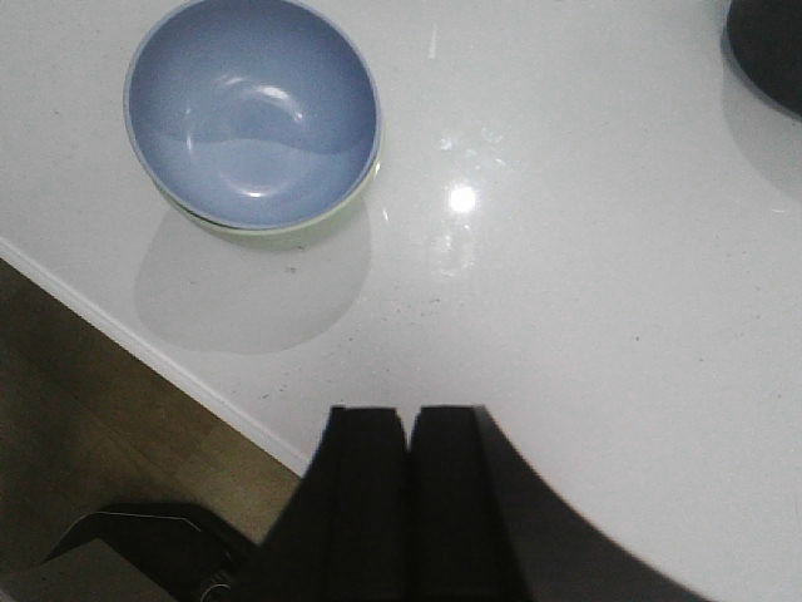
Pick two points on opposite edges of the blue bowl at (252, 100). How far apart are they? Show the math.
Real size ≈ 13.4 cm
Edge pixels: (125, 116), (379, 116)
Size in pixels = 379 − 125 = 254 px
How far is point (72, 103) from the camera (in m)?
0.43
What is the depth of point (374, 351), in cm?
35.8
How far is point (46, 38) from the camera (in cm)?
45.3
